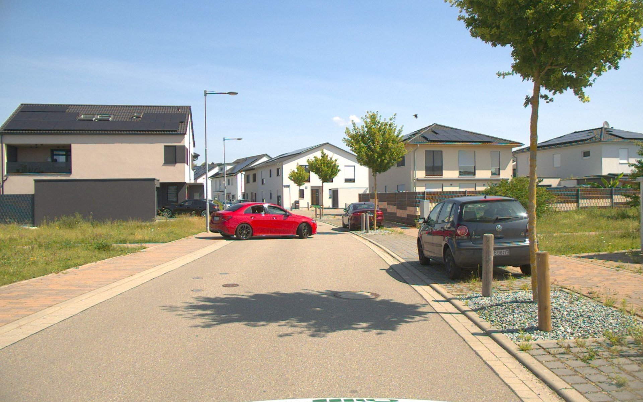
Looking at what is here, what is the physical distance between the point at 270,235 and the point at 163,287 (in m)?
12.4

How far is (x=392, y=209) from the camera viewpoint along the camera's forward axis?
34974 mm

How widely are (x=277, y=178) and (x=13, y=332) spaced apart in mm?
67531

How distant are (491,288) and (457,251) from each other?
1698 mm

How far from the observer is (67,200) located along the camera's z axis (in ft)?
128

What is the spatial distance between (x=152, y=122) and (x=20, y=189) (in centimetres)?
1088

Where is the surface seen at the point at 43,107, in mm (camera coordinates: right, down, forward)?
(-23753, -7256, 45377)

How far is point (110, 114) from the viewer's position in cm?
4536

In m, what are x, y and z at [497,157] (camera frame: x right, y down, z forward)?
(15.28, -3.42, 48.56)

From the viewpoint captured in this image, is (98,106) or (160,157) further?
(98,106)

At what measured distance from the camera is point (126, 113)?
45752 millimetres

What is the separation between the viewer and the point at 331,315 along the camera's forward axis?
23.5ft

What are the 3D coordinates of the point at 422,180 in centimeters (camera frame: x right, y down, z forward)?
(818, -145, 4633)

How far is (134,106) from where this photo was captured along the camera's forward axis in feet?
154

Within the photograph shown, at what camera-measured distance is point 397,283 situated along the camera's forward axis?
9826 millimetres

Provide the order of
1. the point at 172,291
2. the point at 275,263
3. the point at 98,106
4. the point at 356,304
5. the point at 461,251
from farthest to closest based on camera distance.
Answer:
the point at 98,106 > the point at 275,263 > the point at 461,251 > the point at 172,291 > the point at 356,304

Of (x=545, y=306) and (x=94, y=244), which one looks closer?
(x=545, y=306)

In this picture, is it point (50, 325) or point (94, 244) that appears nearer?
point (50, 325)

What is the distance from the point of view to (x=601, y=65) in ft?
21.9

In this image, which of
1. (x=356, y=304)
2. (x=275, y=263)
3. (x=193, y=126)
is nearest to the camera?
(x=356, y=304)

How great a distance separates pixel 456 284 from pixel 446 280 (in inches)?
19.5

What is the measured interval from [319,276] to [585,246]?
736 centimetres

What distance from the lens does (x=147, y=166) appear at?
42.5 meters
